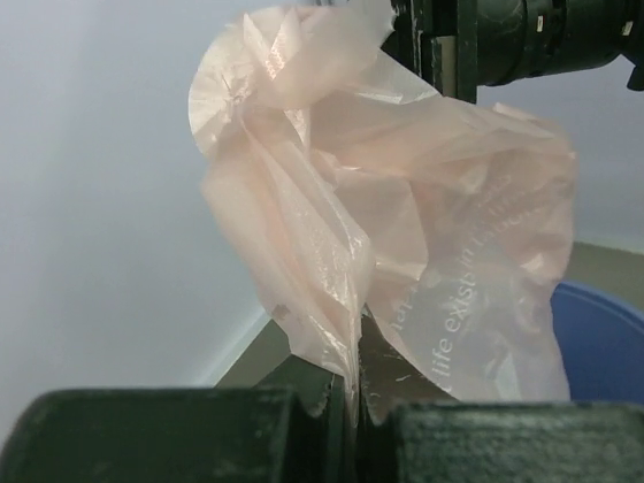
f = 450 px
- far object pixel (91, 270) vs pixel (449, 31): pixel (91, 270)
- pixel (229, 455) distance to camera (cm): 3.1
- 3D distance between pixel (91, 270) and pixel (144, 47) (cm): 29.3
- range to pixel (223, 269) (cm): 76.1
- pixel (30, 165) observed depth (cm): 51.1
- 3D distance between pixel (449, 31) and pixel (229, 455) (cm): 22.0
